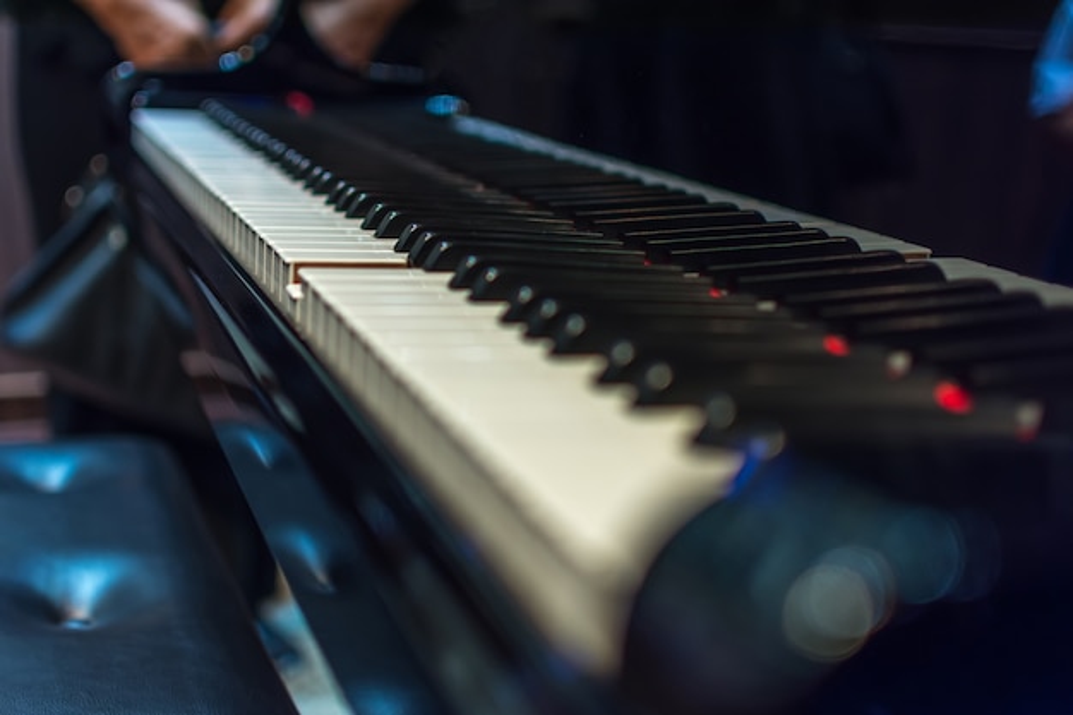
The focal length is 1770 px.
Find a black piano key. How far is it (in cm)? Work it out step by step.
Position in the image: (864, 424)
Opposite edges: (703, 427), (1043, 417)
Span in the image = √((1043 - 703)² + (427 - 417)²) = 340 px
True span ≈ 8.5 cm
Distance from the camera = focal length · true span / span in the image = 1770 · 8.5 / 340 = 44.2 cm
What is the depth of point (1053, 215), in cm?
66.0
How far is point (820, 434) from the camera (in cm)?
43.4
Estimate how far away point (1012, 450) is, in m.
0.43
